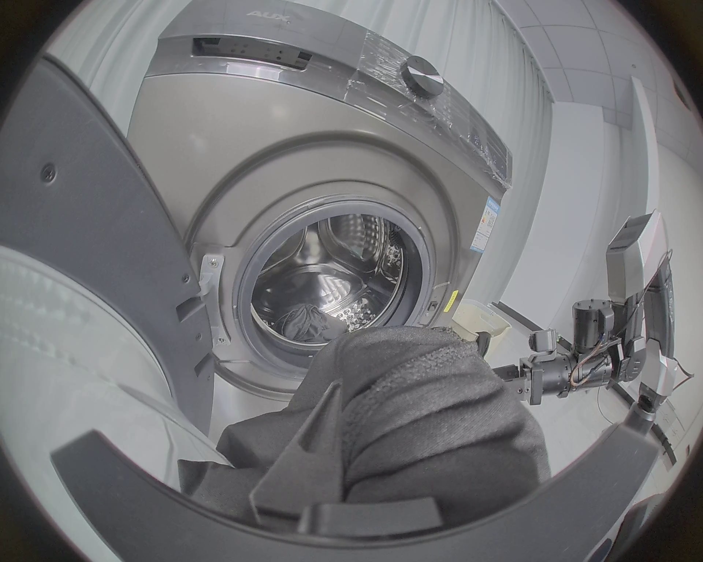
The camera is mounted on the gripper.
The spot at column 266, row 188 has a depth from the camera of 17.3 centimetres.
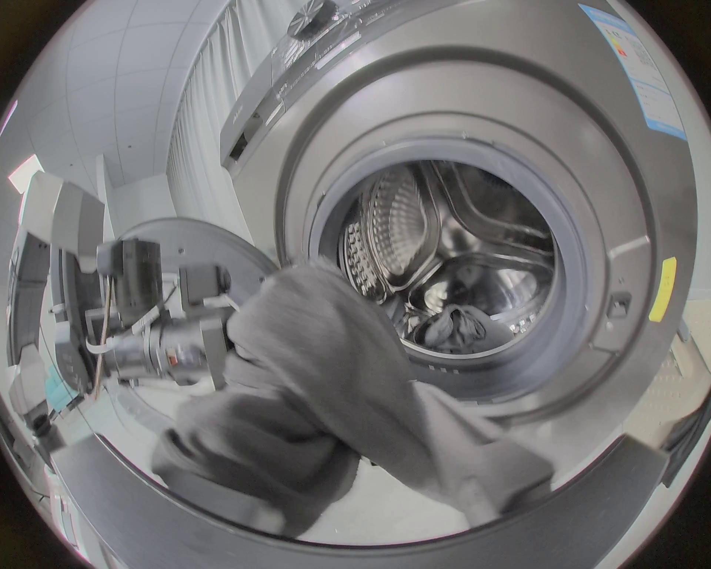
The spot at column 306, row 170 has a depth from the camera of 20.7 centimetres.
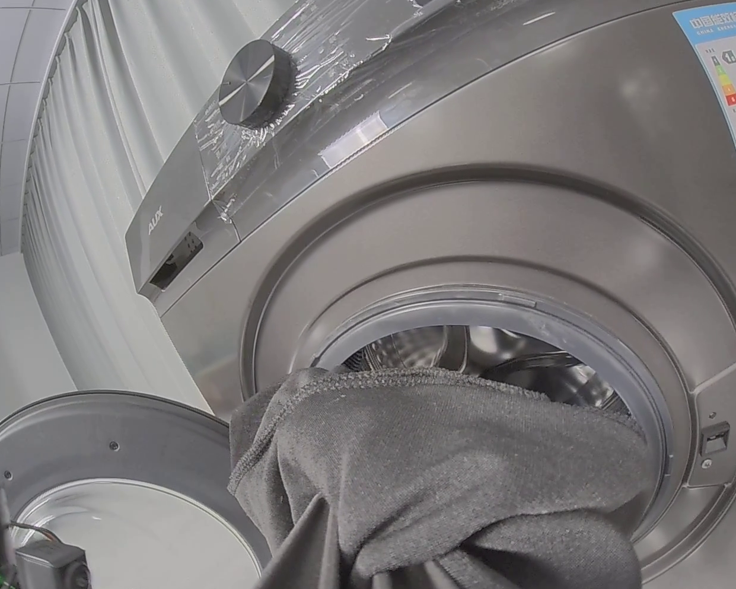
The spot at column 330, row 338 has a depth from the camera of 23.3 centimetres.
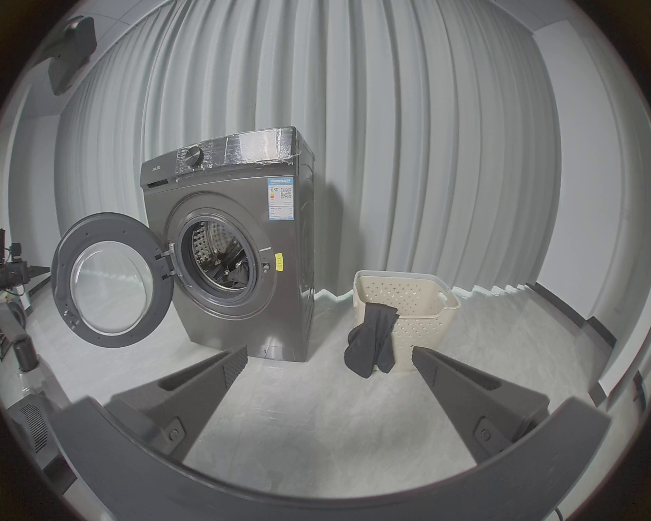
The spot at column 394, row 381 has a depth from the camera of 60.5 centimetres.
